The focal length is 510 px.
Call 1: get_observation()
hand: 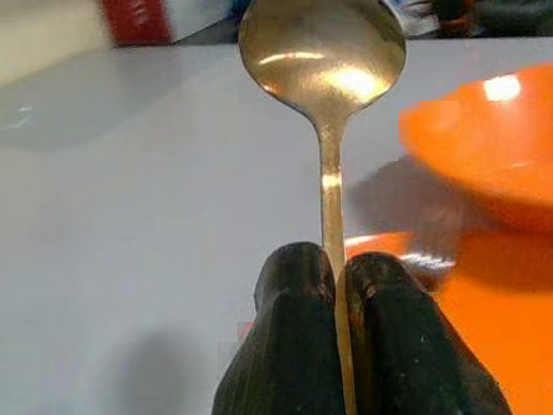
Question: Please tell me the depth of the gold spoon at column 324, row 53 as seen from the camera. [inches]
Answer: 4.9

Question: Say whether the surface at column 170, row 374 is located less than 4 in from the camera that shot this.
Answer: No

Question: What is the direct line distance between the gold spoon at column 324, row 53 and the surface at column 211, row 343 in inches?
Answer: 7.0

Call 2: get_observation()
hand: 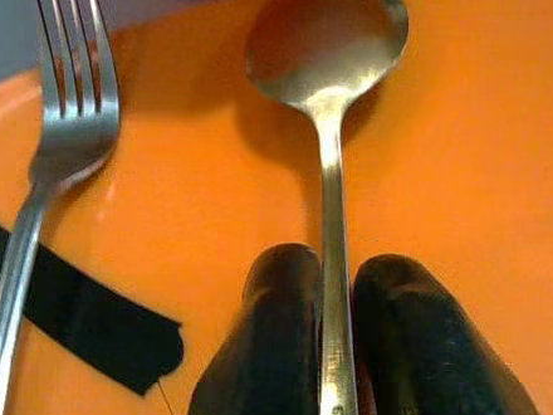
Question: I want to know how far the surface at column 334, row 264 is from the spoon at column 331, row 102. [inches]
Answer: 1.6

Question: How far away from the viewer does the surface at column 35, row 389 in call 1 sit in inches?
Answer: 9.9

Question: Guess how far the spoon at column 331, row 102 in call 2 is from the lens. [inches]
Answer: 4.7

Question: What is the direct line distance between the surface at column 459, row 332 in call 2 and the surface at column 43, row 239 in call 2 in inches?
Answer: 3.9

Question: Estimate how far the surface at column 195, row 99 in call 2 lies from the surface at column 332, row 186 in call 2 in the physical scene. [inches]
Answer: 1.9

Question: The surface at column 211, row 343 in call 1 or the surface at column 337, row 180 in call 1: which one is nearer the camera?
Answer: surface at column 337, row 180 in call 1

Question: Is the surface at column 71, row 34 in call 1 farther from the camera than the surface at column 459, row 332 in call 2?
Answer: Yes

